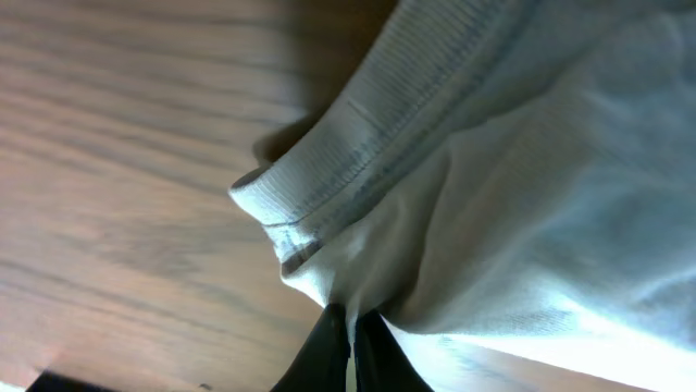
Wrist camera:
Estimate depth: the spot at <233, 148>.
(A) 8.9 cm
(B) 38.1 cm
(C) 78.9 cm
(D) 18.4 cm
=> A
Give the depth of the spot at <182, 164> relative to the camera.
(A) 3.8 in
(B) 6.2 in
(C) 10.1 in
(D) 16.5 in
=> A
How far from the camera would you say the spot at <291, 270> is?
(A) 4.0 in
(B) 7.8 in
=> A
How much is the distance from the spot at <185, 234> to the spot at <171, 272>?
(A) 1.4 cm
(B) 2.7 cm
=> B
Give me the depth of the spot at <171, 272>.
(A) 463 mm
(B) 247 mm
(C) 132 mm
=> C
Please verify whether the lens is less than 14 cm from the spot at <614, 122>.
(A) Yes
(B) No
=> A
